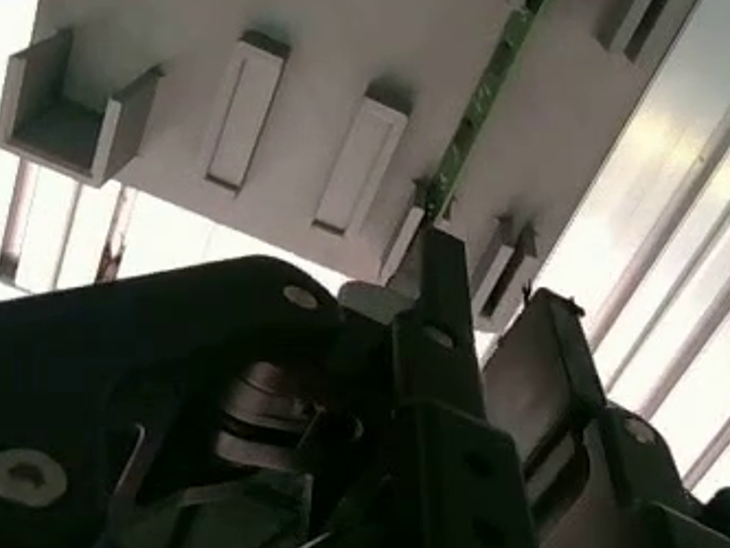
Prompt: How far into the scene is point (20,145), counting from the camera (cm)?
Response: Point (20,145) sits about 30.7 centimetres away.

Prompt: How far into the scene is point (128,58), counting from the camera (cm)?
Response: Point (128,58) sits about 32.7 centimetres away.

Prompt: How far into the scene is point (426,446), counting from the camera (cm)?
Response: Point (426,446) sits about 9.0 centimetres away.

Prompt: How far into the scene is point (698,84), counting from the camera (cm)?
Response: Point (698,84) sits about 31.3 centimetres away.

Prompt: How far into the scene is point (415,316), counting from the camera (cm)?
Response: Point (415,316) sits about 12.3 centimetres away.

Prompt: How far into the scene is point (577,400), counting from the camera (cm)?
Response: Point (577,400) sits about 12.6 centimetres away.

